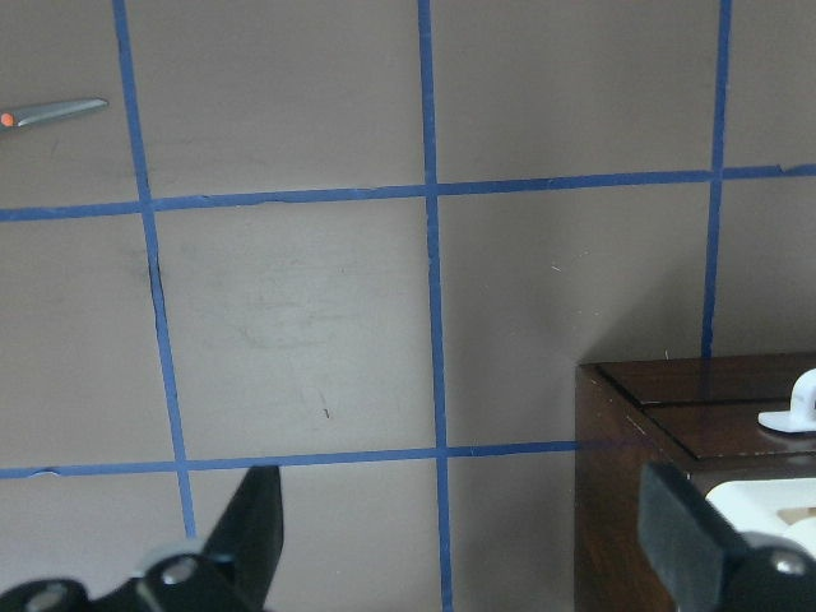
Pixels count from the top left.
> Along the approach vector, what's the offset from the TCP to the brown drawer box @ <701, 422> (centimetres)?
24 cm.
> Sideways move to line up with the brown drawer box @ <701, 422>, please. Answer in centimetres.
19 cm right.
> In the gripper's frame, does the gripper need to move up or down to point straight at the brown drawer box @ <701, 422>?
Down.
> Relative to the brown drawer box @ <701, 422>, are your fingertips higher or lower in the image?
Lower.
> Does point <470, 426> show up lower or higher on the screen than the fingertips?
Higher.
